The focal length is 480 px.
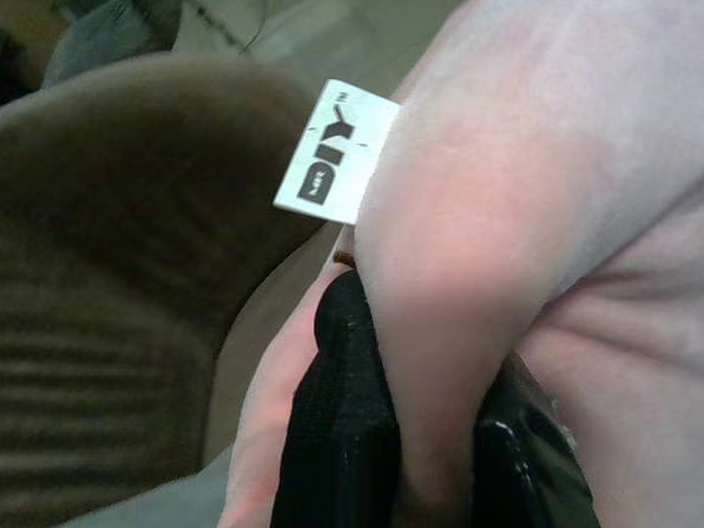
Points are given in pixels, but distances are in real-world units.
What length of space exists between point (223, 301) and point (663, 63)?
1.853ft

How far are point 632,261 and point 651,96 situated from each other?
0.094 feet

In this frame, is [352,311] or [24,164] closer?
[352,311]

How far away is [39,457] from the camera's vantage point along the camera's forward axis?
1.374ft

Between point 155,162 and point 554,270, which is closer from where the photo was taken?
point 554,270

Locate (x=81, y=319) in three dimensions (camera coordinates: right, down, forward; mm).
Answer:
(-276, 57, 496)

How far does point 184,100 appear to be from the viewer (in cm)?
48.9

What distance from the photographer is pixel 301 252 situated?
626 mm

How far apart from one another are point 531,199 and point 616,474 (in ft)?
0.21

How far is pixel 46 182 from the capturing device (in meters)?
0.48

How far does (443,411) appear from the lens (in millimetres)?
61

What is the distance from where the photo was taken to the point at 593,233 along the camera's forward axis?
2.82 inches

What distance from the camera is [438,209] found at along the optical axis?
64 mm

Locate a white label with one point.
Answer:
(336, 151)

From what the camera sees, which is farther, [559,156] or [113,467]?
[113,467]

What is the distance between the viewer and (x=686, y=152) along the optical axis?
0.256 ft

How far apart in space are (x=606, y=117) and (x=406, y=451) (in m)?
0.06

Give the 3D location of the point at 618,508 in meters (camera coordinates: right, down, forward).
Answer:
(0.052, 0.048, 0.092)
